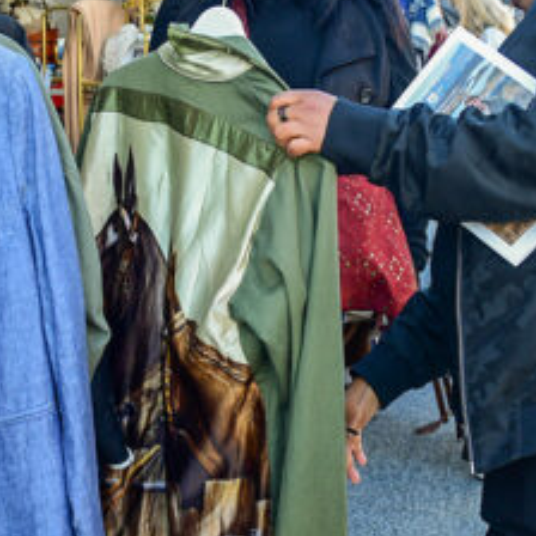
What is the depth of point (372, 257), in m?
2.645
